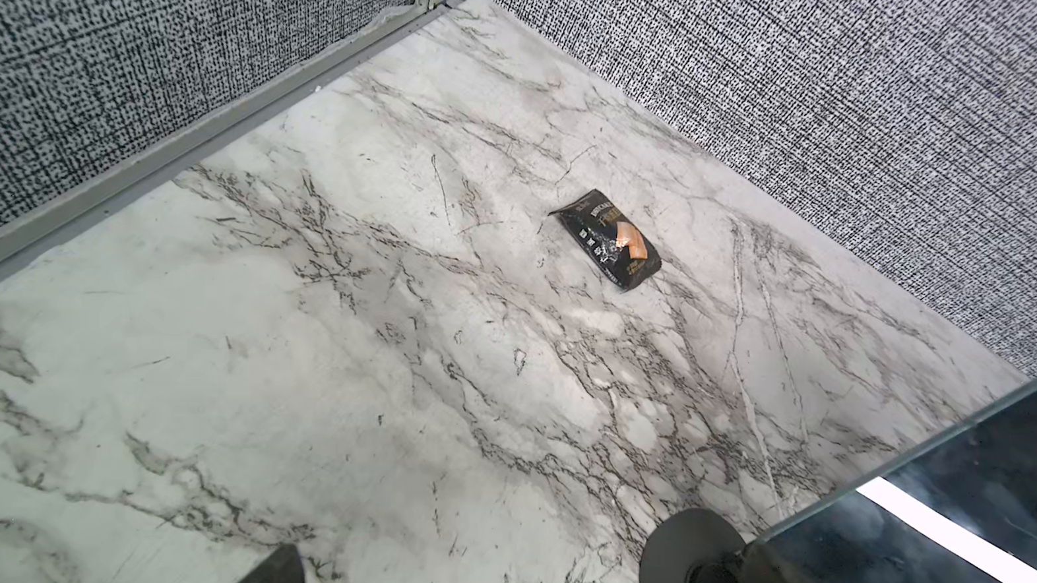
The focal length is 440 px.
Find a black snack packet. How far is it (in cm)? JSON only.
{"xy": [618, 247], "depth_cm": 30.6}
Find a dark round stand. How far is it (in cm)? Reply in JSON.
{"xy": [689, 568], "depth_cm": 23.0}
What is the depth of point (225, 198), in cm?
23.7
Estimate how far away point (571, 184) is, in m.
0.352
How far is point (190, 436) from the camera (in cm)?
18.1
